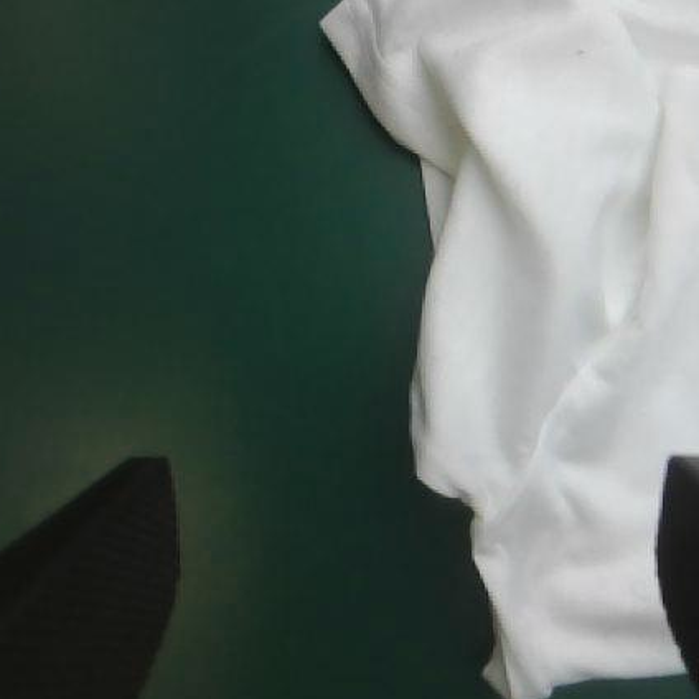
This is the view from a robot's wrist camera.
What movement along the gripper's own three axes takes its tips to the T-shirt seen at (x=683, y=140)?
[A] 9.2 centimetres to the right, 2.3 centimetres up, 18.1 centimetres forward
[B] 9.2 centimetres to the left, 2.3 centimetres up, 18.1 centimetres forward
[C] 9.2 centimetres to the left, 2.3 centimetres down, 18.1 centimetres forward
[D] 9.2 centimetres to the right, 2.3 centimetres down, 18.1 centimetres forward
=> A
